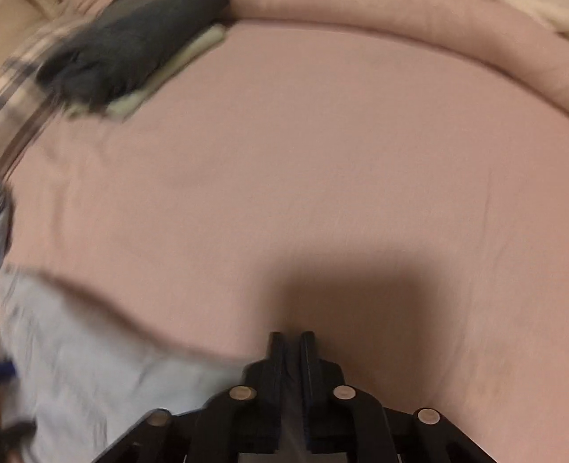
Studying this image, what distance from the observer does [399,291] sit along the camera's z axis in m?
0.129

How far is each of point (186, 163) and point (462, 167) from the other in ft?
0.634

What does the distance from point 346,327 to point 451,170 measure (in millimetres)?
121

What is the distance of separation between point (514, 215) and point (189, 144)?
0.783 feet

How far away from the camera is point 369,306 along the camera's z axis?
0.129 metres

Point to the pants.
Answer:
[94, 365]

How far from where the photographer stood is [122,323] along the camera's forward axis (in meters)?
0.150

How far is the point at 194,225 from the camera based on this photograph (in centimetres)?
16.7

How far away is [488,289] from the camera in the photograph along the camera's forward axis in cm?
12.1

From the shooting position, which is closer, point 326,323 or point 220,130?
point 326,323

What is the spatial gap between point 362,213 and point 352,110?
0.276 feet

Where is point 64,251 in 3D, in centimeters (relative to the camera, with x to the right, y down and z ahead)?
(-19.8, 1.0, 18.5)

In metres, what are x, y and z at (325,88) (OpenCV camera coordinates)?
(0.030, -0.113, 0.192)

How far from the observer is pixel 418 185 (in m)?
0.152

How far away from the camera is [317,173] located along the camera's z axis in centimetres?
16.6

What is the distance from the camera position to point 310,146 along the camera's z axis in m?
0.174
